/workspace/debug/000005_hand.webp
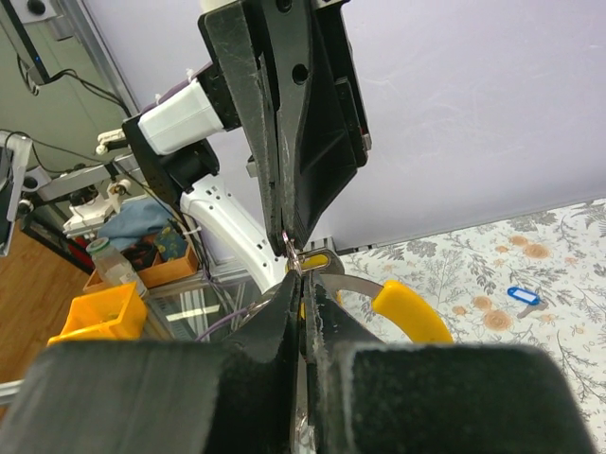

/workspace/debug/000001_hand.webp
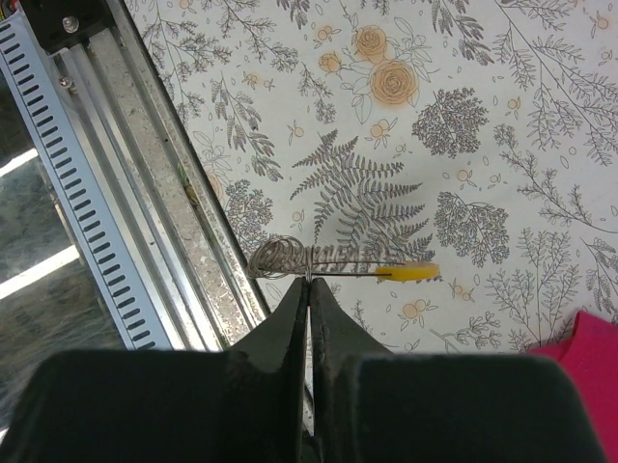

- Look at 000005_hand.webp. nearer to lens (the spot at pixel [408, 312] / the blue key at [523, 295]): the spot at pixel [408, 312]
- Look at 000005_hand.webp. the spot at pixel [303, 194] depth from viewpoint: 0.173 m
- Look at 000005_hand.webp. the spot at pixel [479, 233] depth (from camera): 0.731 m
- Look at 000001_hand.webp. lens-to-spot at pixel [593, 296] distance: 0.305 m
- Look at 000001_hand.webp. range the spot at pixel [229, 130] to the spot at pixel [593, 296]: 0.335 m
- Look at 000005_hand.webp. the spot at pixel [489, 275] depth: 0.632 m
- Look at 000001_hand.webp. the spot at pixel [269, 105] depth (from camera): 0.330 m
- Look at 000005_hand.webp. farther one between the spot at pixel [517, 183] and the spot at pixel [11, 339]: the spot at pixel [11, 339]
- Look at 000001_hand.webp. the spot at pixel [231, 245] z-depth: 0.332 m
